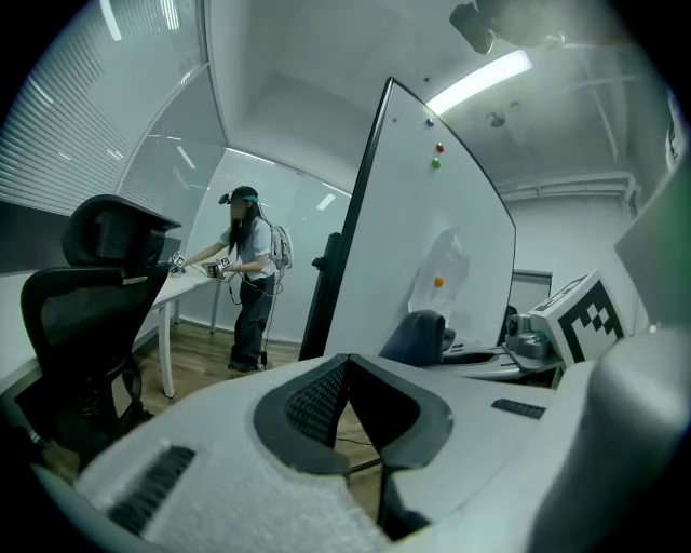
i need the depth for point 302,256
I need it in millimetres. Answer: 2143mm.
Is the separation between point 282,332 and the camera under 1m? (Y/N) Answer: N
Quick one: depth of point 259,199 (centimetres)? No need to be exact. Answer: The depth is 185cm.
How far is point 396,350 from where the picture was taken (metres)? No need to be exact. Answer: It's roughly 0.15m from the lens.
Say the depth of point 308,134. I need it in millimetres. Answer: Close to 1846mm.
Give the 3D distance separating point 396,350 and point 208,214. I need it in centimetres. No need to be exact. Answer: 248cm
